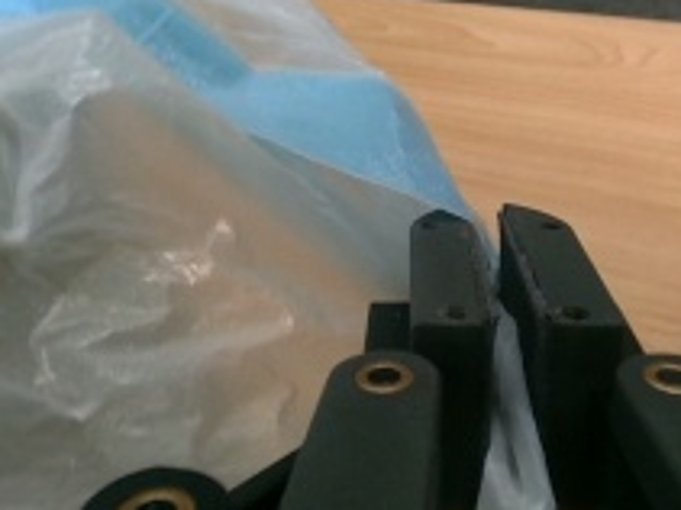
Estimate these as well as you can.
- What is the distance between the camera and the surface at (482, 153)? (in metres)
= 0.360
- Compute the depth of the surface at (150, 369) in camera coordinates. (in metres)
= 0.136
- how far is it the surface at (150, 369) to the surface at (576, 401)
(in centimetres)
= 8.5
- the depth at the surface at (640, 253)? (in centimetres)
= 28.7
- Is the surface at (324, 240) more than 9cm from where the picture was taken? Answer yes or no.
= Yes
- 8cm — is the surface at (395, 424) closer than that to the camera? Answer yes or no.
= Yes
